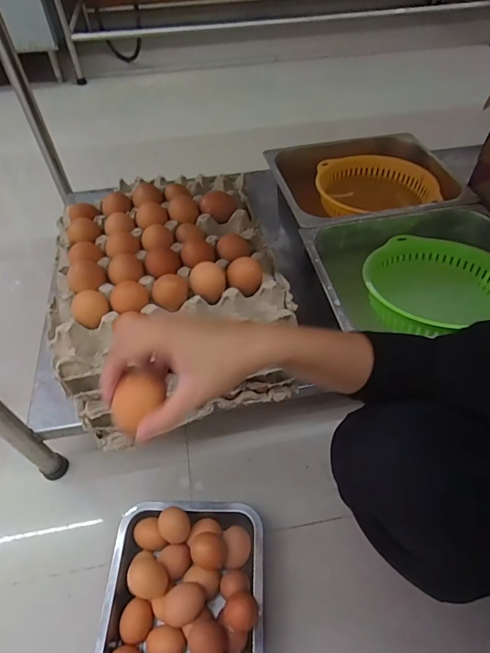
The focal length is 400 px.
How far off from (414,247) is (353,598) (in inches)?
21.43

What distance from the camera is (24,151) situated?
1756mm

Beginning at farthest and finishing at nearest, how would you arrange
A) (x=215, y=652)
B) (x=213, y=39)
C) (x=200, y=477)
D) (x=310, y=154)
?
(x=213, y=39) → (x=310, y=154) → (x=200, y=477) → (x=215, y=652)

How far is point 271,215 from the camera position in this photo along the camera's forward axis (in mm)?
934

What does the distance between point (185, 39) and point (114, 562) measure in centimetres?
199.1

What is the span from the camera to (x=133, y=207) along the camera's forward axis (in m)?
0.592

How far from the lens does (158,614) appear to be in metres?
0.536

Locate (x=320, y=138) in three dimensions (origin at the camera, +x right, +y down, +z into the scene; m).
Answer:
(0.297, -0.745, 1.589)

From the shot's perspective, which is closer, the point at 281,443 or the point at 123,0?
the point at 281,443

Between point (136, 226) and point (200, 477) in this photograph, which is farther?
point (200, 477)

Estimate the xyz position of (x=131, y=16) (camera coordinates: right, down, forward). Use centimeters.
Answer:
(-53.4, -146.0, 189.0)

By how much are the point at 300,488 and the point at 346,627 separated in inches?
7.50

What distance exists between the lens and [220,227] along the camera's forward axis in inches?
22.71

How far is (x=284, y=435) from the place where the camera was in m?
0.710

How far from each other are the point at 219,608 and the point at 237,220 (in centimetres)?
55.3

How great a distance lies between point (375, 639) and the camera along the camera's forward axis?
0.541m

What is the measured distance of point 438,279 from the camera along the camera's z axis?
663 mm

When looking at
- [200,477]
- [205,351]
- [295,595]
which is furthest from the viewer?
[200,477]

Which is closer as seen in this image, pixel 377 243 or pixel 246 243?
pixel 246 243

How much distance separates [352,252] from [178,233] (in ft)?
1.013

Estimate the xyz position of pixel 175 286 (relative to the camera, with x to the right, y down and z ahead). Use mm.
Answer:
(-81, -47, 468)

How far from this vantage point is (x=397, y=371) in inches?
15.64

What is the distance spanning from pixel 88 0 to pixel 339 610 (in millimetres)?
2709
